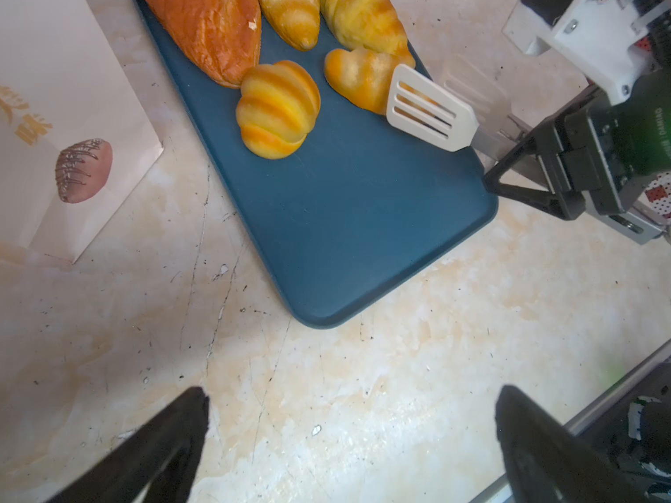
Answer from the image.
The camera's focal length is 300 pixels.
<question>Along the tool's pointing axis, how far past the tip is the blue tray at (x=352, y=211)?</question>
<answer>It's 20.9 cm.</answer>
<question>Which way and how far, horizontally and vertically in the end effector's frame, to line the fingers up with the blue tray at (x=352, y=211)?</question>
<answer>It's 0.4 cm right and 2.4 cm down.</answer>
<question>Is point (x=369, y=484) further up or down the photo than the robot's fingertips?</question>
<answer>In the photo, point (x=369, y=484) appears further down.</answer>
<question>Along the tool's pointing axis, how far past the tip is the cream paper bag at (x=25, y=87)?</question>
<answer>It's 9.1 cm.</answer>
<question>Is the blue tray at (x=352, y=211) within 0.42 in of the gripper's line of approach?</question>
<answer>no</answer>
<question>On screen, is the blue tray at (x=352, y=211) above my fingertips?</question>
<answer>Yes.</answer>
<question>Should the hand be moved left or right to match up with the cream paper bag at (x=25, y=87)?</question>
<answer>Left.</answer>
